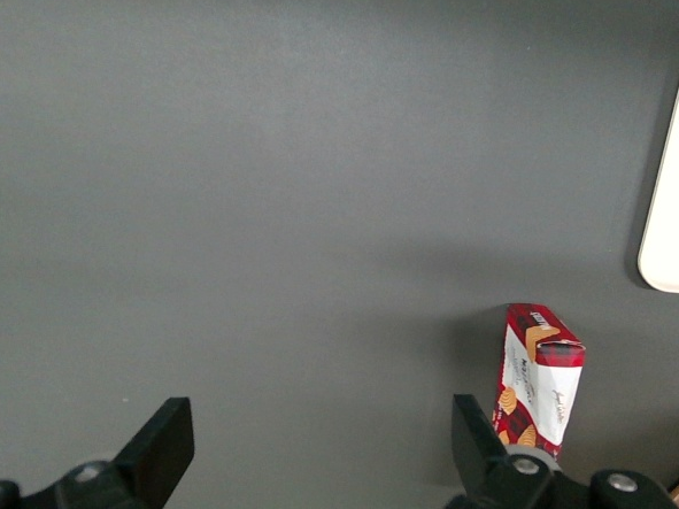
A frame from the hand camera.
Is the separation between the box at pixel (537, 379) and the camera under 0.21 metres? Write 1 for yes and 0 for no.
Answer:
0
Is the separation between the point at (401, 400) and the camera under 0.7 metres? Write 1 for yes and 0 for no.
Answer:
1
Is the separation between the point at (101, 135) and the camera under 0.3 metres? Write 1 for yes and 0 for no.
Answer:
0
Is the separation between the point at (373, 254) and the camera under 1.1 metres? Write 1 for yes and 0 for no.
Answer:
1
